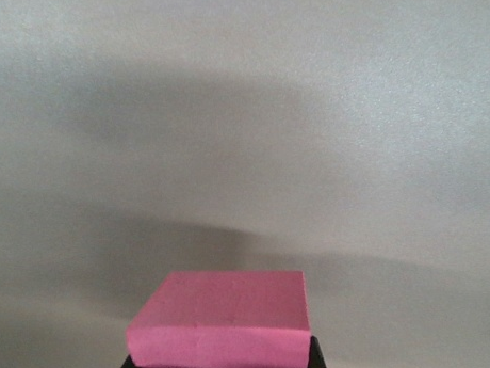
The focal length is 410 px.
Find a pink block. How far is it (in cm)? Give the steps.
Location: (217, 340)
Edges: (135, 364), (306, 364)
Apparent size = 306 − 135 = 171 px
Real size ≈ 5.5 cm
Distance from the camera = focal length × real size ÷ apparent size = 410 × 5.5 ÷ 171 = 13.2 cm
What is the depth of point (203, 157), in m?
0.23
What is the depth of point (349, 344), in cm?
25.1
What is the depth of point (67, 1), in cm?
21.4
